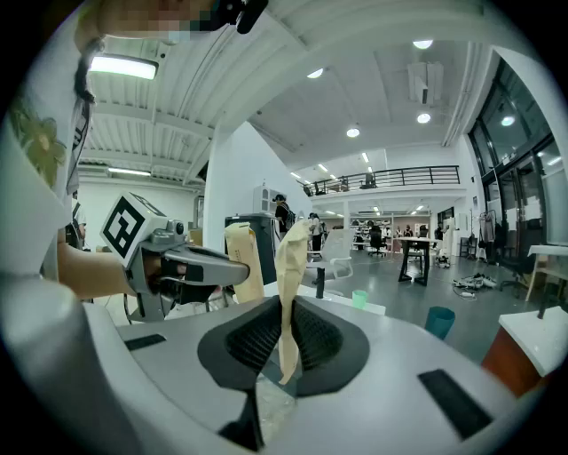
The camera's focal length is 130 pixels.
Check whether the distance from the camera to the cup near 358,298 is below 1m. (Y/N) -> Y.
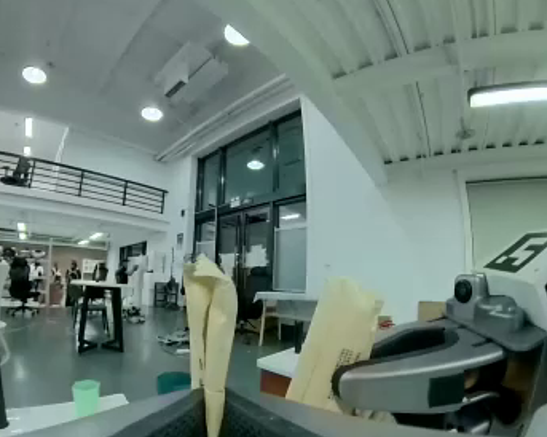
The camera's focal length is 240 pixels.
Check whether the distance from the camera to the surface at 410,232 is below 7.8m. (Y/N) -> Y.
